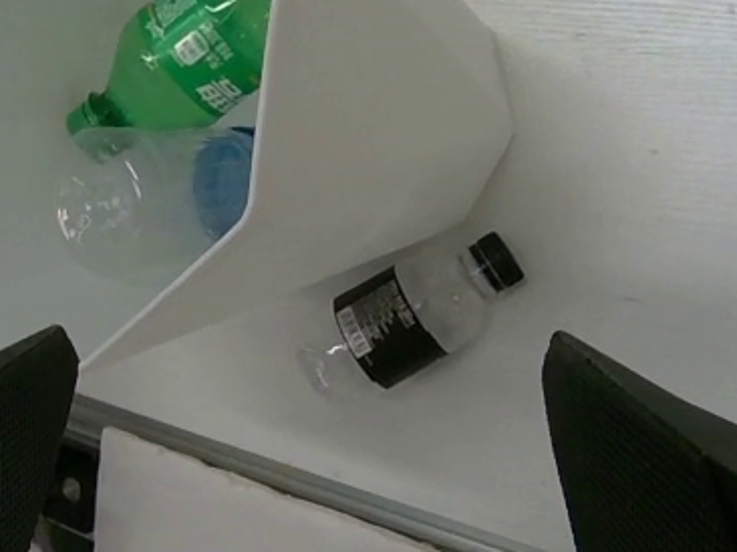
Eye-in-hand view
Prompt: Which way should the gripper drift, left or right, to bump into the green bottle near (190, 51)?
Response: left

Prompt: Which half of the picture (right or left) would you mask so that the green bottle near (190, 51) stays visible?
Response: right

